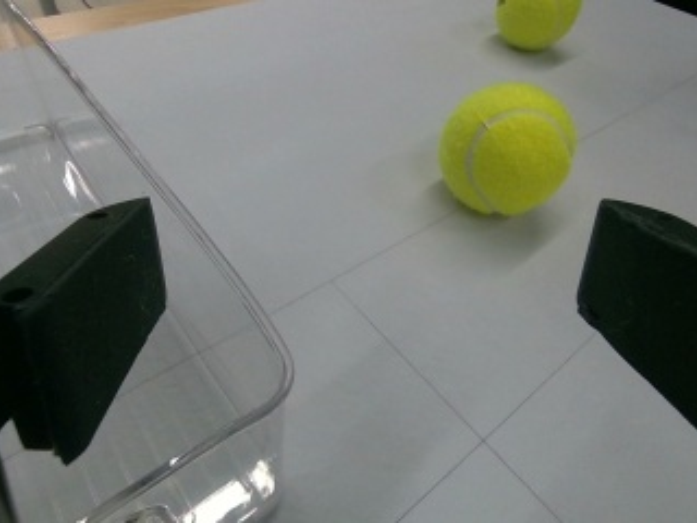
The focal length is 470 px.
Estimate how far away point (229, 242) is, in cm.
22.5
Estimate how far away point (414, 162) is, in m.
0.28
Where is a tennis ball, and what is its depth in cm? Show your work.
Location: (506, 147)
Edge pixels: (441, 149), (573, 149)
Apparent span = 573 - 441 = 132 px
True span ~ 6.2 cm
Distance from the camera = focal length * true span / apparent span = 470 * 6.2 / 132 = 22.1 cm
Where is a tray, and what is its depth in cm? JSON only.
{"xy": [9, 157], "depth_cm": 25.2}
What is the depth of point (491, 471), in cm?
16.5
